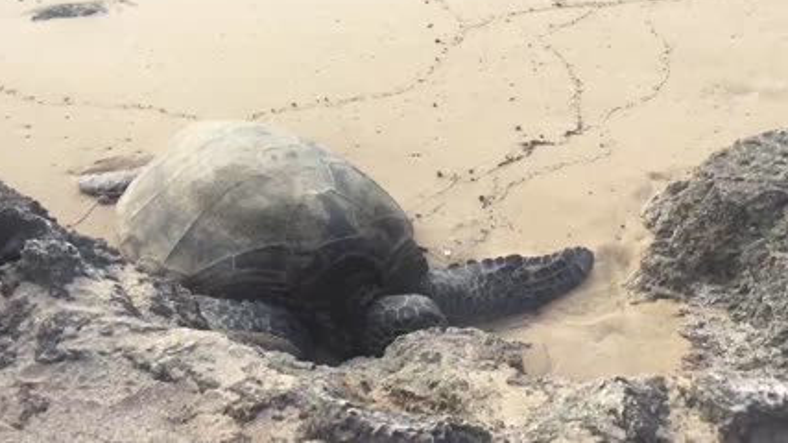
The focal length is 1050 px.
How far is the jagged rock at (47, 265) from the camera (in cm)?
268.0
